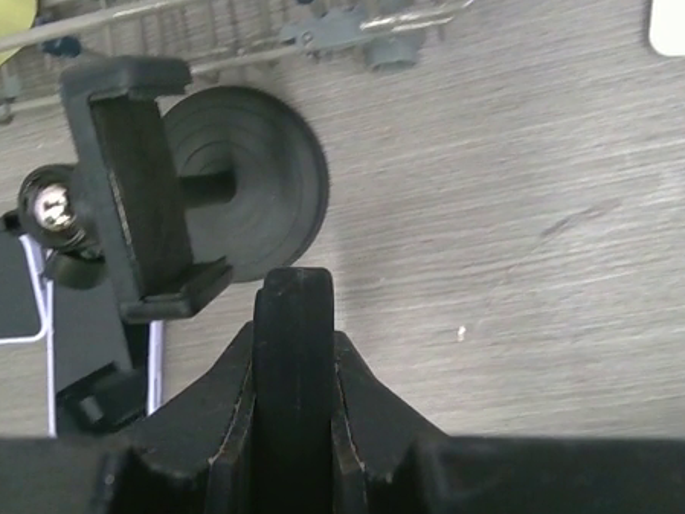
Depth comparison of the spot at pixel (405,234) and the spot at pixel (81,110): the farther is the spot at pixel (405,234).
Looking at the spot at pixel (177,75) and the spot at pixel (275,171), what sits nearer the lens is the spot at pixel (177,75).
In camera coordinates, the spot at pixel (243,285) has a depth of 14.0 inches.
